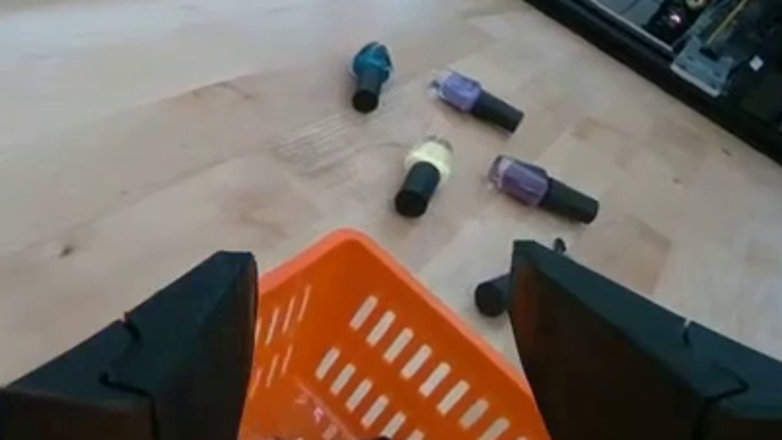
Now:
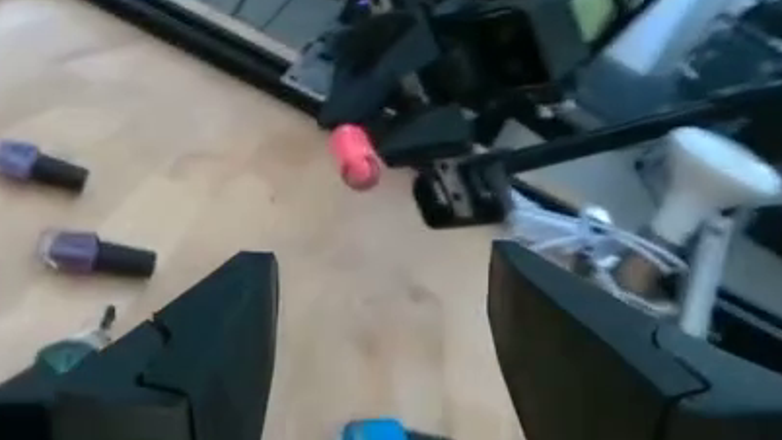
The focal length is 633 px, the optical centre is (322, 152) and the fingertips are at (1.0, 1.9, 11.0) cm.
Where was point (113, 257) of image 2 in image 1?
[561, 195]
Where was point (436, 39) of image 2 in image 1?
out of view
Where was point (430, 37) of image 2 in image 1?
out of view
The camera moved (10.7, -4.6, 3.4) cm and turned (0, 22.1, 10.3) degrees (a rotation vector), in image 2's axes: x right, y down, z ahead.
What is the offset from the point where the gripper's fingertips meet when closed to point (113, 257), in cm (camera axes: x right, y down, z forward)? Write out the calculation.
Match in image 1: (561, 195)
Lens distortion: small
Corrected for the turn = (561, 195) rotated by (0, -22.1, -10.3) degrees = (311, 173)
Shift in x = 311 − 113 = 198 px
Pixels from centre = 311 − 322 = -11 px
Depth = (focal length × move right − pixels from centre × move ahead) ÷ shift = (633 × 10.7 − (-11) × 3.4) ÷ 198 = (6773.1 − (-37.4)) ÷ 198 = 6810.5 ÷ 198 = 34.4 cm
Right of the camera = (x − centre x) × depth ÷ focal length = (113 − 322) × 34.4 ÷ 633 = -11.4 cm
Down from the camera = (y − centre y) × depth ÷ focal length = (257 − 152) × 34.4 ÷ 633 = 5.7 cm
Offset = (right, down, depth) − fingertips = (-11.4, 5.7, 34.4) − (1.0, 1.9, 11.0) = (-12.4, 3.8, 23.4) cm
If I closed now, would that point be between the fingertips? no
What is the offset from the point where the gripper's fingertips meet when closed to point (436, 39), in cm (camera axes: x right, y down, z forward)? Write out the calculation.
Match in image 1: out of view, so can't triangulate
Depth ≈ 33.4 cm
Right of the camera = (x − centre x) × depth ÷ focal length = (436 − 322) × 33.4 ÷ 633 = 6.0 cm
Down from the camera = (y − centre y) × depth ÷ focal length = (39 − 152) × 33.4 ÷ 633 = -6.0 cm
Offset = (right, down, depth) − fingertips = (6.0, -6.0, 33.4) − (1.0, 1.9, 11.0) = (5.0, -7.9, 22.4) cm
If I closed now, would that point be between the fingertips? no
